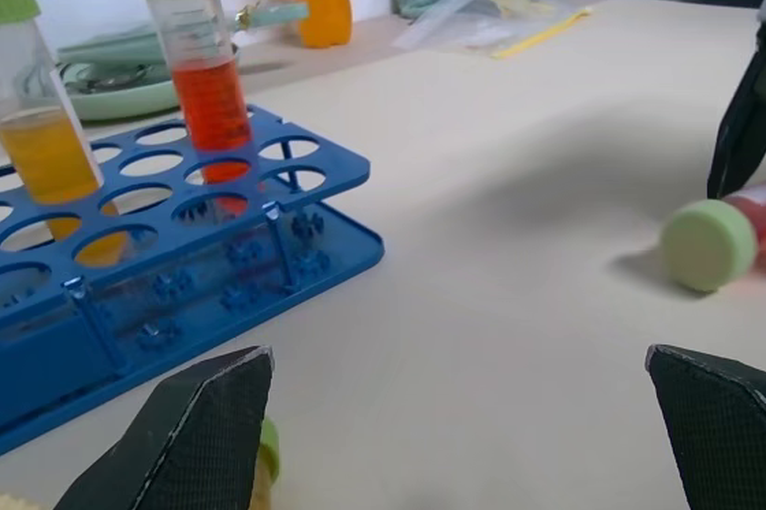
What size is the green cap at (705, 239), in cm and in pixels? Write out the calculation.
Actual size ≈ 3.2 cm
Edges: (686, 206), (729, 281)
Size in the image = √((729 - 686)² + (281 - 206)²) = 86 px
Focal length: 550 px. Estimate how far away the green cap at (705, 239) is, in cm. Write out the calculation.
Distance from the camera = focal length × actual size / size in the image = 550 × 3.2 / 86 = 20.5 cm
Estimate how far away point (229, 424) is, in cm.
8.0
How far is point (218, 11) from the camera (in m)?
0.224
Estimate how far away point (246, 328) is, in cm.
21.7
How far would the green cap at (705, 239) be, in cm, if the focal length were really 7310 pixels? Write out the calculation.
Distance from the camera = focal length × actual size / size in the image = 7310 × 3.2 / 86 = 272.0 cm
